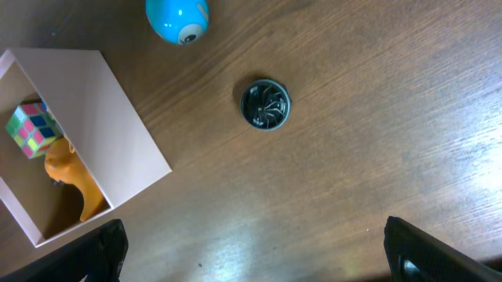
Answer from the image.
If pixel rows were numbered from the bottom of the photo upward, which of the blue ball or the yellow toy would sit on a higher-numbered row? the blue ball
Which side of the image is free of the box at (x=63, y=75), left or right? right
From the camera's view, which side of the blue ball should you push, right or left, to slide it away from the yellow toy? left
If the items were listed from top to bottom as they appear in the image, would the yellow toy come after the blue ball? yes
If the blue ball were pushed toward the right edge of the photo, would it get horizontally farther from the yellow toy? yes
